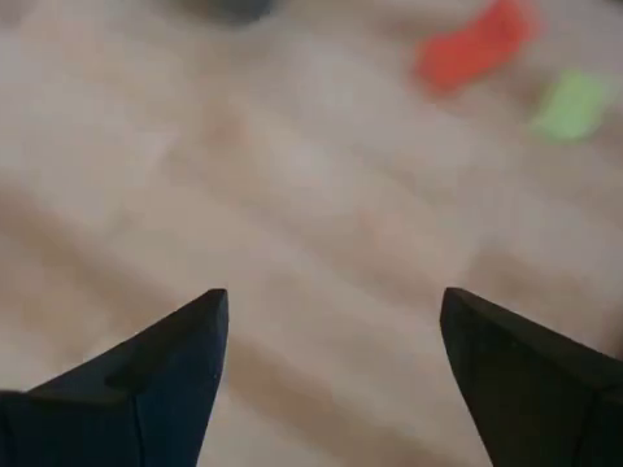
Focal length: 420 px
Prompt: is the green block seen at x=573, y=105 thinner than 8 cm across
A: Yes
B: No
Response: A

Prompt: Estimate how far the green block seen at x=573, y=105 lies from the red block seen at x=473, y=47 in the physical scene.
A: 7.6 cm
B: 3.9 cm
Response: A

